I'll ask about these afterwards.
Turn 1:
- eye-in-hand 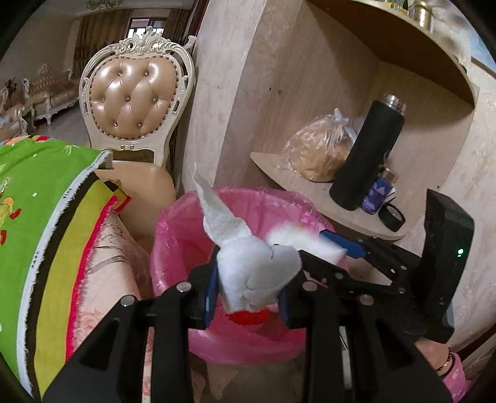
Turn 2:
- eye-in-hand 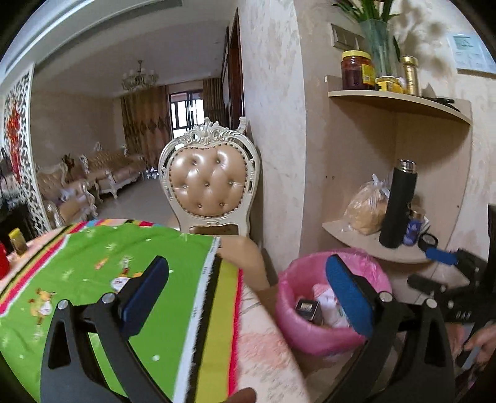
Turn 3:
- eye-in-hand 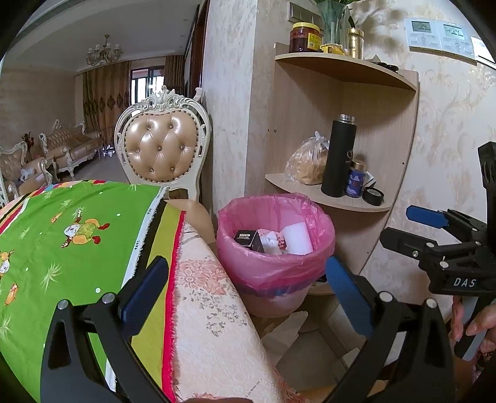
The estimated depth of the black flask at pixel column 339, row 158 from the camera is 0.418 m.
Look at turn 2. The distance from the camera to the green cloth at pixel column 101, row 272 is 0.373 m.
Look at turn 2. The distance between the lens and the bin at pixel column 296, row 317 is 0.263 m.
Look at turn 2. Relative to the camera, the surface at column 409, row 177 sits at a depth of 0.295 m.
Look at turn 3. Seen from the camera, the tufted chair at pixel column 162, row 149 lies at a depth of 0.893 m.
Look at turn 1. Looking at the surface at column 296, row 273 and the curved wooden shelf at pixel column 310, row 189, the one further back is the curved wooden shelf at pixel column 310, row 189.
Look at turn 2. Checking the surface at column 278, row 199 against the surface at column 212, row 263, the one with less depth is the surface at column 212, row 263.
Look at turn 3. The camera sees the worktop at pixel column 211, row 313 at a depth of 0.209 m.
